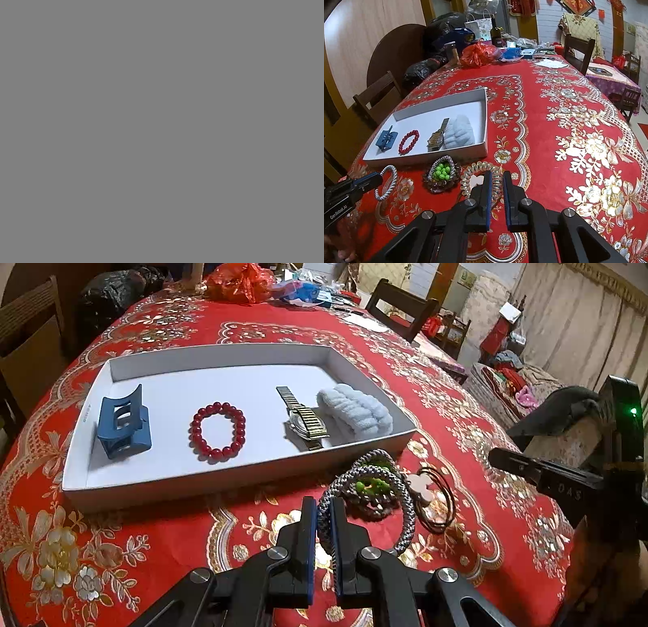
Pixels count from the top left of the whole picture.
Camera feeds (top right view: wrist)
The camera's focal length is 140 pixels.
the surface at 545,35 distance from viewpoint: 2048mm
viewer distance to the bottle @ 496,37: 838mm
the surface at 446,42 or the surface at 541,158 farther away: The surface at 446,42
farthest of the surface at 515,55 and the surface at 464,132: The surface at 515,55
